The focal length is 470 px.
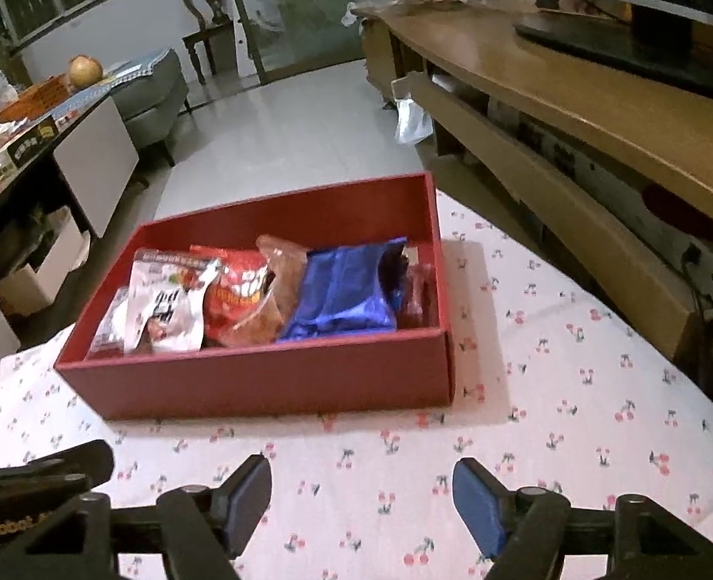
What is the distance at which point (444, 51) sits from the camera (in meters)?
0.571

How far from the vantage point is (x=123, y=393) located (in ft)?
1.006

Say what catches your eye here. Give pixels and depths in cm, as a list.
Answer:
- long wooden TV bench [670,111]: 32.5 cm
- blue packet [344,293]: 30.5 cm
- cherry-print cloth [576,399]: 27.3 cm
- white packet [169,305]: 30.9 cm
- red box [256,381]: 28.3 cm
- red packet [231,293]: 35.3 cm

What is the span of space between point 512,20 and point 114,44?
11.642ft

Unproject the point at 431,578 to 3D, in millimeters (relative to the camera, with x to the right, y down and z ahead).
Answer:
(40, 149, 208)

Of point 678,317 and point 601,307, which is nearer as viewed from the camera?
point 678,317

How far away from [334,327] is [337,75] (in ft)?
7.368

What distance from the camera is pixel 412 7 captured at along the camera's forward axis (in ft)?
3.225

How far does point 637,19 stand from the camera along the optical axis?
1.727ft

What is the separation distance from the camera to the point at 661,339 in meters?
0.283

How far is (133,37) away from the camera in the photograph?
307.0 cm

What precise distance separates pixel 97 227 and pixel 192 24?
2.938m

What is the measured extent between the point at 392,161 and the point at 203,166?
0.720 meters

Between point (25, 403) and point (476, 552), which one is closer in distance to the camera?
point (476, 552)

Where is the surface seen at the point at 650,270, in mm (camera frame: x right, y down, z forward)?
(208, -21, 287)

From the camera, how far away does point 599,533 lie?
0.073m

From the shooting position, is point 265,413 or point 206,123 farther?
point 206,123

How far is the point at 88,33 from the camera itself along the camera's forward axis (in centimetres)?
292.1
